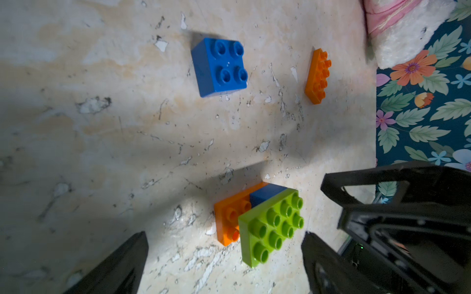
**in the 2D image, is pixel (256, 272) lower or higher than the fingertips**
lower

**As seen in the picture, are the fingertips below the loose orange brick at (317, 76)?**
yes

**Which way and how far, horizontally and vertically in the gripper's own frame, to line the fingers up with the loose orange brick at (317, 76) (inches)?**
4.8 to the right, 2.7 up

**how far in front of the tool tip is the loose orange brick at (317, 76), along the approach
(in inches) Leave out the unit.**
6.9

